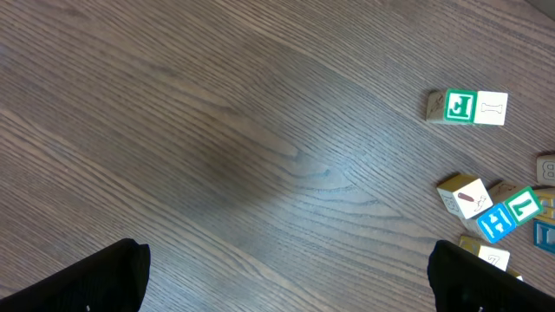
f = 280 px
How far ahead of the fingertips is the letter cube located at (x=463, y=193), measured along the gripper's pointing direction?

0.156 m

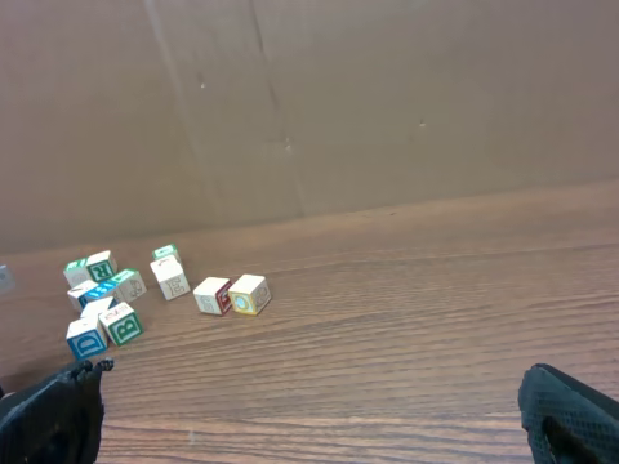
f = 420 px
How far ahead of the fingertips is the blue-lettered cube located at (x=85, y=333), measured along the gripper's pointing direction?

0.272 m

